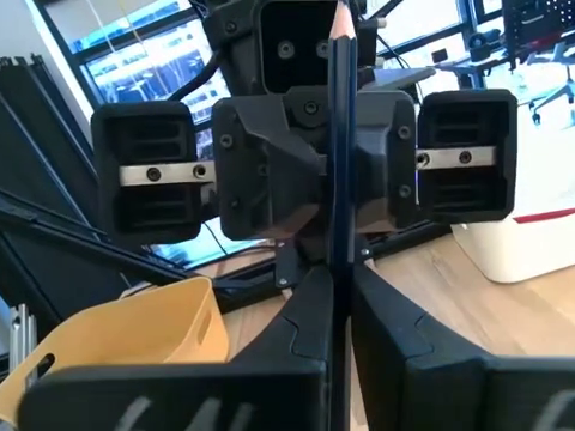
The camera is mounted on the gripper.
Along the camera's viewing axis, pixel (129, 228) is 6.5 inches out.
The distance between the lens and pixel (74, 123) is 117.4 inches.
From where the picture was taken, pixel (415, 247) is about 18.7 inches away.
